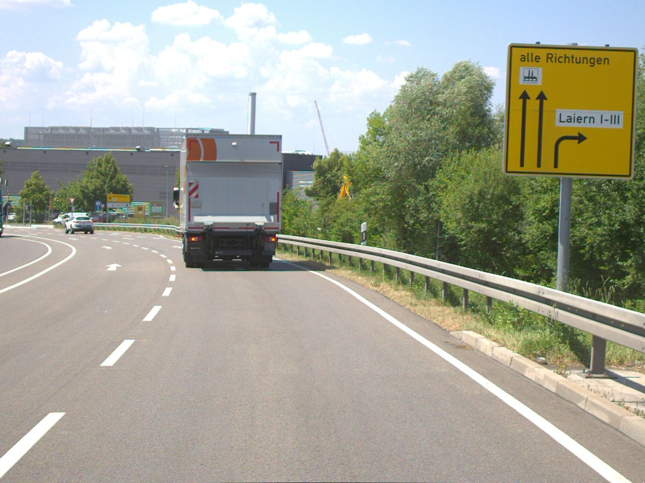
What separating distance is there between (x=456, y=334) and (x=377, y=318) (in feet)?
8.28

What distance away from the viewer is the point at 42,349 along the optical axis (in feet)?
50.6

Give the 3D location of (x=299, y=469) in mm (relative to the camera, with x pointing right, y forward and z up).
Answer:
(-137, 8268, -1356)

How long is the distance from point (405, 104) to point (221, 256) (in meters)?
35.8

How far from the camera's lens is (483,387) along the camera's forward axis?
482 inches

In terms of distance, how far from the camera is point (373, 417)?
10394 millimetres

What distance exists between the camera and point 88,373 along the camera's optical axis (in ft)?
42.9

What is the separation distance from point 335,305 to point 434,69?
49.2 meters

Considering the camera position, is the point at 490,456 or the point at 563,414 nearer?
the point at 490,456

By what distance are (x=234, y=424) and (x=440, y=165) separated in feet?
193

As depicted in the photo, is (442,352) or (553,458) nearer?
(553,458)

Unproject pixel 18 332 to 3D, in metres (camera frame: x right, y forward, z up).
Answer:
(-3.85, 17.49, -1.14)

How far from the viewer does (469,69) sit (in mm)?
70867

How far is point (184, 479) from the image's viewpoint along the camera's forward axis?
806 centimetres

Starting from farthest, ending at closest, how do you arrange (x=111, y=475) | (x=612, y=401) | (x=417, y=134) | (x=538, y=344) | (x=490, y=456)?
(x=417, y=134) → (x=538, y=344) → (x=612, y=401) → (x=490, y=456) → (x=111, y=475)

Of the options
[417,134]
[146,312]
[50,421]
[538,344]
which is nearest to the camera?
[50,421]

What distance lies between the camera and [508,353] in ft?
46.8

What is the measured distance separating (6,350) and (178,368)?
2.46 meters

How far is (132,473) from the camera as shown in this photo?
320 inches

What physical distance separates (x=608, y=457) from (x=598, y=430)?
44.3 inches

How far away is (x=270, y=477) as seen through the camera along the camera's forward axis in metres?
7.97

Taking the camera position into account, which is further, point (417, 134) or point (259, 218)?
point (417, 134)

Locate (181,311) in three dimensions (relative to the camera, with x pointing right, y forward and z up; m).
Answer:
(-2.17, 21.22, -1.07)
